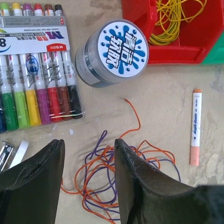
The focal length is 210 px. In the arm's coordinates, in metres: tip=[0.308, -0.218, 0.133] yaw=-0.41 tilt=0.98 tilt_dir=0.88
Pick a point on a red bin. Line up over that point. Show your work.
Red bin: at (182, 54)
Spot straight below the gripper: (55, 136)
Error right in the image: about 0.162 m
Error up in the image: about 0.112 m
Image right, in the arm's axes = (cos(yaw), sin(yaw)) = (cos(-0.41), sin(-0.41)) = (0.917, -0.399)
Image up, in the arm's axes = (-sin(yaw), cos(yaw)) = (0.399, 0.917)
Move = error right * image right + error up * image up = 0.162 * (0.917, -0.399) + 0.112 * (0.399, 0.917) = (0.193, 0.038) m
Target = tip + move = (0.308, -0.218) + (0.193, 0.038) = (0.501, -0.180) m
Length of the move = sqrt(0.193^2 + 0.038^2) = 0.197 m
Lined up to begin with (within 0.02 m)? 0.197 >= 0.02, so no
